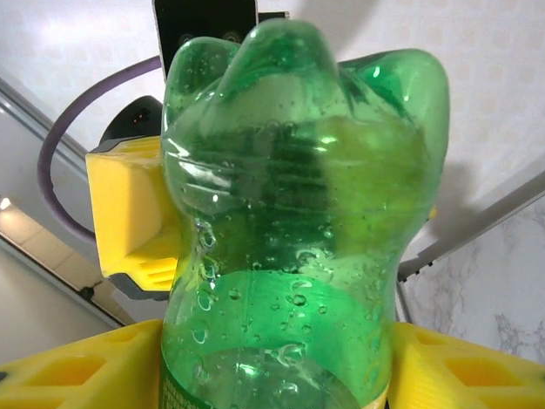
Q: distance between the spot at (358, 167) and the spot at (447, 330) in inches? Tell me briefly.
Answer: I'd say 21.1 in.
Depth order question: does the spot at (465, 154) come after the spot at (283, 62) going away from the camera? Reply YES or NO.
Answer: YES.
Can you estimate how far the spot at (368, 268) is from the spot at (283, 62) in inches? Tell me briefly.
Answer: It comes to 1.8 in.
